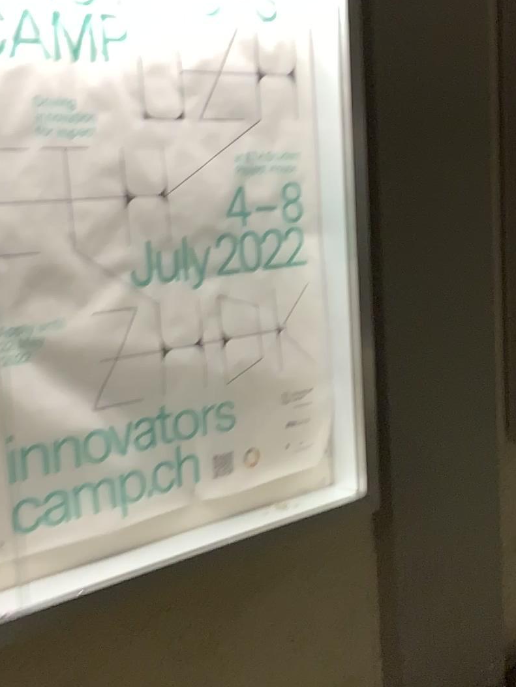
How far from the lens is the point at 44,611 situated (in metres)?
2.14

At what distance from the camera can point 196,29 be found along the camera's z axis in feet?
7.51

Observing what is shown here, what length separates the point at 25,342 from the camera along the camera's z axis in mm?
2097

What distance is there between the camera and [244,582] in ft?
8.41

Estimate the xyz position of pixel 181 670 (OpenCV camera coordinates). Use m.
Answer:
(-0.18, 0.76, 2.46)

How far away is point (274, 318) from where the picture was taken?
2504mm

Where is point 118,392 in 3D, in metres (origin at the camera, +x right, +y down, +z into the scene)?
(-0.30, 0.10, 2.24)

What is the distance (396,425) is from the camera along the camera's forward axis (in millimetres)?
2740

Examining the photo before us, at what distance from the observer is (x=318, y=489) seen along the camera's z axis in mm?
2649

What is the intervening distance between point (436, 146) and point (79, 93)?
1.02 metres

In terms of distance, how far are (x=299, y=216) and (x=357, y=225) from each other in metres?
0.17

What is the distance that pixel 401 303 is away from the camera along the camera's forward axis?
2707 mm

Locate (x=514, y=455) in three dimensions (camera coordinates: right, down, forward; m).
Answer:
(0.79, 0.35, 3.19)

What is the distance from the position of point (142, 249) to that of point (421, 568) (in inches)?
48.3

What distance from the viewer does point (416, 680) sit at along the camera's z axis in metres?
2.90

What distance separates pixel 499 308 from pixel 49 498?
143cm
